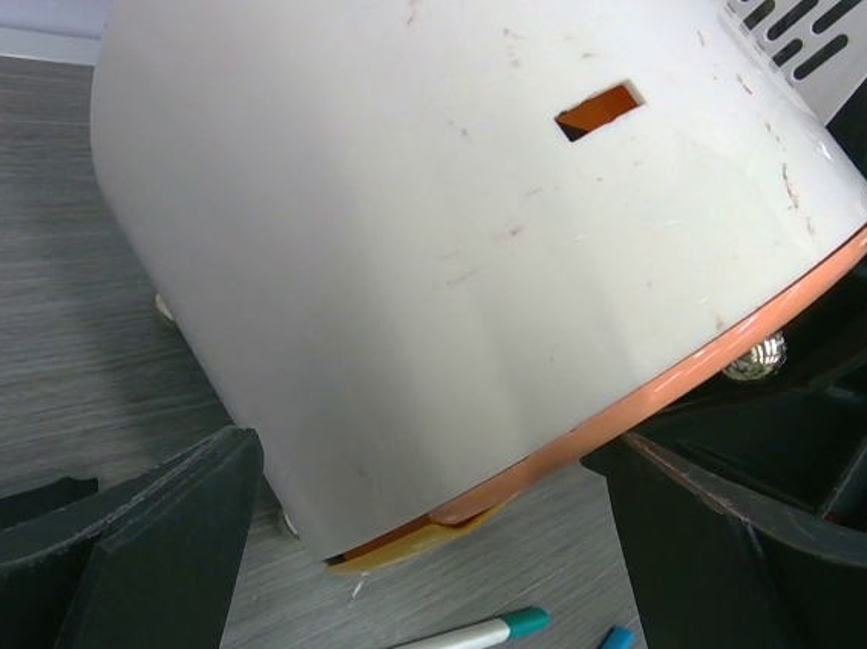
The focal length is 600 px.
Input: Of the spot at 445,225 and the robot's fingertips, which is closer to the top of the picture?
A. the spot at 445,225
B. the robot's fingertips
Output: A
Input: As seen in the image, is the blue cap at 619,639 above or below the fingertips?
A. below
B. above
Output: A
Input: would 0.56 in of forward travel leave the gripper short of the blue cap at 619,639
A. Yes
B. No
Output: A
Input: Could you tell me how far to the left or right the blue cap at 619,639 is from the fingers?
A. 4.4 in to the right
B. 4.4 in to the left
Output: A
